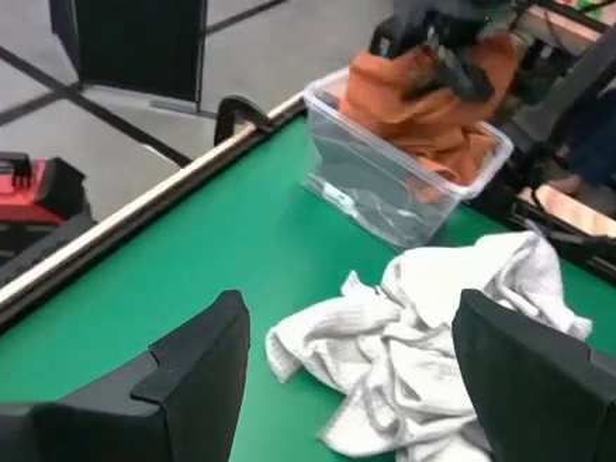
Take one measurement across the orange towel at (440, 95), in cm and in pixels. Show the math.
Real span ≈ 17.5 cm
Edges: (351, 68), (493, 112)
Span in the image = √((493 − 351)² + (112 − 68)²) = 149 px
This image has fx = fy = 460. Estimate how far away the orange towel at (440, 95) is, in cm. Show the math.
Depth = focal length × real span ÷ span in the image = 460 × 17.5 ÷ 149 = 54.0 cm
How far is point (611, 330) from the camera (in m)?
0.64
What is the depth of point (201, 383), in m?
0.07
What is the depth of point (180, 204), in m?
0.60
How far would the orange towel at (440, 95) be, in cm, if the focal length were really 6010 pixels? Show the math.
Depth = focal length × real span ÷ span in the image = 6010 × 17.5 ÷ 149 = 705.9 cm
